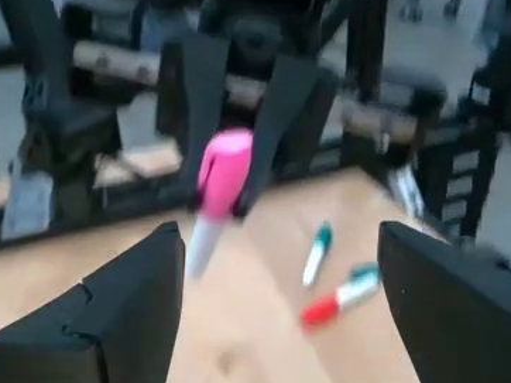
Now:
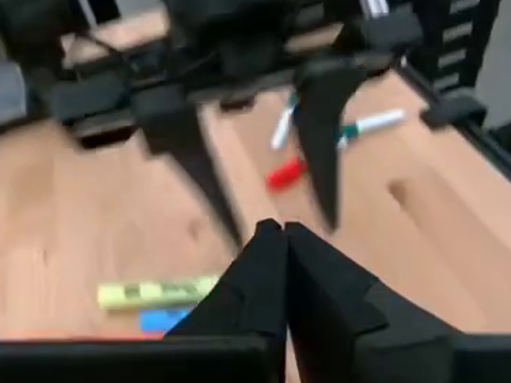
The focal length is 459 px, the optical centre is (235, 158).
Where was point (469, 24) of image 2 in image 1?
[469, 178]
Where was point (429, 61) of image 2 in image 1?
[438, 208]
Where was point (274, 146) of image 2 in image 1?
[306, 283]
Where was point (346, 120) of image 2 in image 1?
[373, 260]
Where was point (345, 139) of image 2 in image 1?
[375, 278]
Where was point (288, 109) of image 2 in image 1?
[318, 244]
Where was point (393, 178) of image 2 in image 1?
hidden
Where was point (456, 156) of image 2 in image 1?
hidden
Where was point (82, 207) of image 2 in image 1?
hidden
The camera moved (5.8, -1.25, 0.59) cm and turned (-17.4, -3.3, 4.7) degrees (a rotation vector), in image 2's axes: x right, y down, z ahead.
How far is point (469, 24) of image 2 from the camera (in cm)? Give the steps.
Match in image 1: (469, 178)
Lens distortion: small
Corrected for the turn = (469, 178) rotated by (17.4, 3.3, -4.7) degrees = (509, 12)
Parallax in x = 509 − 469 = 40 px
Pixels from centre = 509 − 235 = 274 px
Depth = (focal length × move right − pixels from centre × move ahead) ÷ parallax = (459 × 5.8 − 274 × 0.59) ÷ 40 = (2662.2 − 161.66) ÷ 40 = 2500.54 ÷ 40 = 62.5 cm
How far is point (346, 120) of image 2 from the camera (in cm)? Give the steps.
Match in image 1: (373, 260)
Lens distortion: small
Corrected for the turn = (373, 260) rotated by (17.4, 3.3, -4.7) degrees = (402, 107)
Parallax in x = 402 − 346 = 56 px
Pixels from centre = 402 − 235 = 167 px
Depth = (focal length × move right − pixels from centre × move ahead) ÷ parallax = (459 × 5.8 − 167 × 0.59) ÷ 56 = (2662.2 − 98.53) ÷ 56 = 2563.67 ÷ 56 = 45.8 cm
